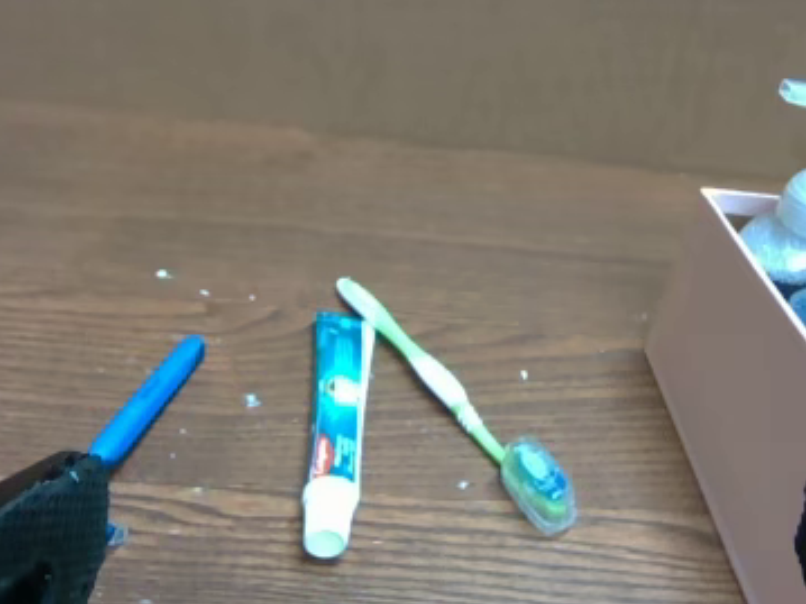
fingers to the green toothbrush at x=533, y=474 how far Estimated at 21.5 centimeters.
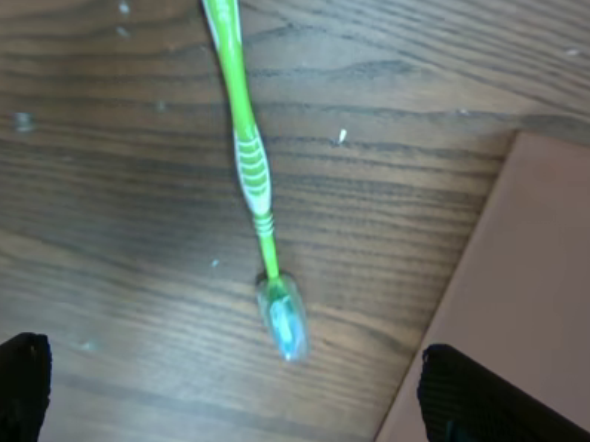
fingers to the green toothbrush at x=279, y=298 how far Estimated at 12.6 centimeters.
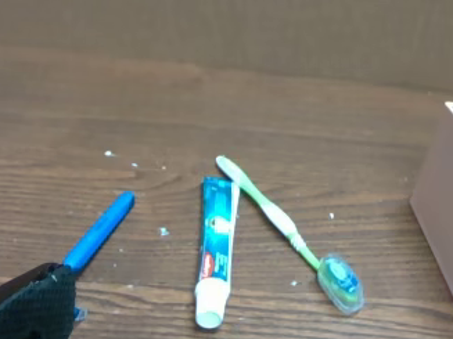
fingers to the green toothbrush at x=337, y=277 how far Estimated at 21.5 centimeters.
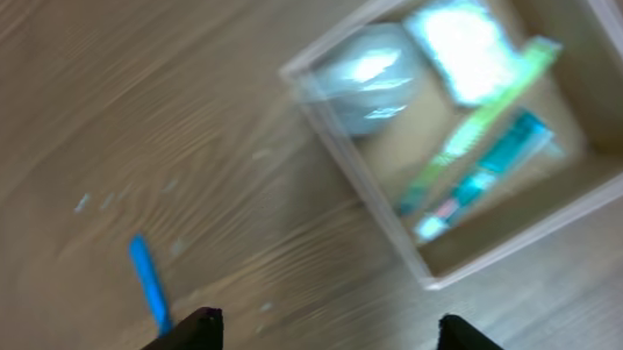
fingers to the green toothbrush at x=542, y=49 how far Estimated at 31.4 centimeters.
